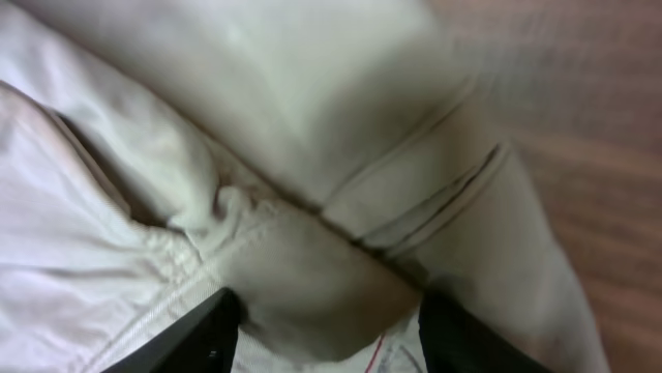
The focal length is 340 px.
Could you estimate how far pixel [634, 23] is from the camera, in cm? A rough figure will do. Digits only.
8
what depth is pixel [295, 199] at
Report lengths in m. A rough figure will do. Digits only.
0.12
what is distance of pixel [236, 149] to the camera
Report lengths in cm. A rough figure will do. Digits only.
12
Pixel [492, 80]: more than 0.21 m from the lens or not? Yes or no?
No.
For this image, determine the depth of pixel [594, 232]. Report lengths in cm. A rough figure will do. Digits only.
9
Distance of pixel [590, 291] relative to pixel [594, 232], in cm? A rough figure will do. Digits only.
2
